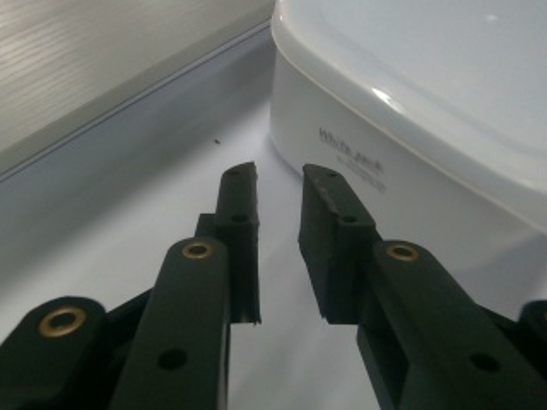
Q1. Work out how far the point at [24, 139] is from the camera's viewpoint. A rough figure will do.
A1. 5 in

Q2. Tell me the distance between the camera and the point at [62, 29]. A rough figure will do.
A2. 7 in

Q3. What's farther from the viewpoint: the point at [4, 173] or the point at [96, 16]?
A3. the point at [96, 16]

Q4. What's the camera depth reading for the point at [226, 91]? A rough figure will do.
A4. 7 in

